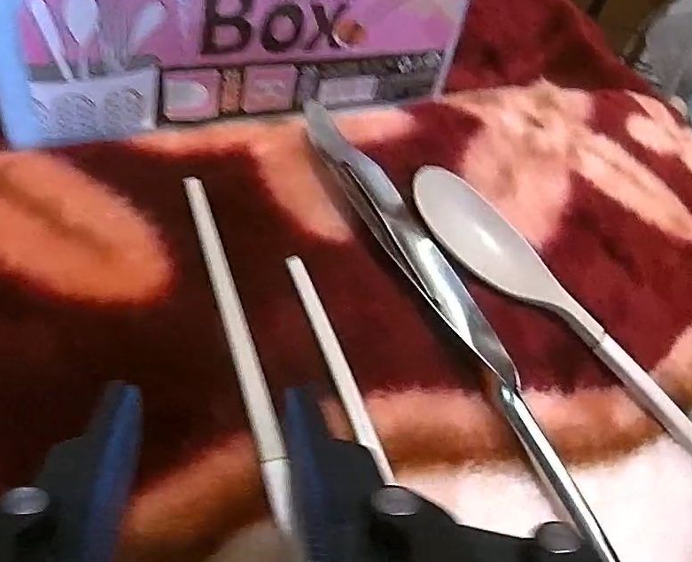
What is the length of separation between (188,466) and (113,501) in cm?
3.5

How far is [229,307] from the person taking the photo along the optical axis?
0.450 ft

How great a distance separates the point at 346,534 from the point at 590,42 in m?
0.338

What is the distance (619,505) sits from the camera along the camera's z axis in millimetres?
141

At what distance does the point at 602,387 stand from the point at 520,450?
4.1cm

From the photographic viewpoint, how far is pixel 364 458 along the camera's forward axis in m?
0.098

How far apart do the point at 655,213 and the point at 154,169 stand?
21.4 cm

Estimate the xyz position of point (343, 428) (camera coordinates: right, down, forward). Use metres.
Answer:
(0.000, 0.036, 0.133)

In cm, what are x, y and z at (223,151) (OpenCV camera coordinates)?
(-4.0, -4.3, 17.5)

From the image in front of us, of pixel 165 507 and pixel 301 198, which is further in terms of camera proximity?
pixel 301 198

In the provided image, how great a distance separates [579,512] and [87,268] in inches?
5.99

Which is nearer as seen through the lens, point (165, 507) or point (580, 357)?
point (165, 507)

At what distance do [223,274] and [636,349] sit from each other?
144 millimetres

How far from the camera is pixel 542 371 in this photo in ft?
0.524

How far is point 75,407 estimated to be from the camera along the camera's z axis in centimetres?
11.7

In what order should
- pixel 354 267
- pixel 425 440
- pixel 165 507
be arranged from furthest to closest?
pixel 354 267
pixel 425 440
pixel 165 507

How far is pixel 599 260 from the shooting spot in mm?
195

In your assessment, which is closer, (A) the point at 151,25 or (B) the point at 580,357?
(A) the point at 151,25

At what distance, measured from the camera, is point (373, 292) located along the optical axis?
15.8cm

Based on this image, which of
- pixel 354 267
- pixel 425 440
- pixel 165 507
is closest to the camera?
pixel 165 507

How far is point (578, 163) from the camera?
225 mm

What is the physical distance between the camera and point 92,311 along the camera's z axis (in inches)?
5.14

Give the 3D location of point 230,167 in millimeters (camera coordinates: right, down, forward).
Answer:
(-37, -37, 172)
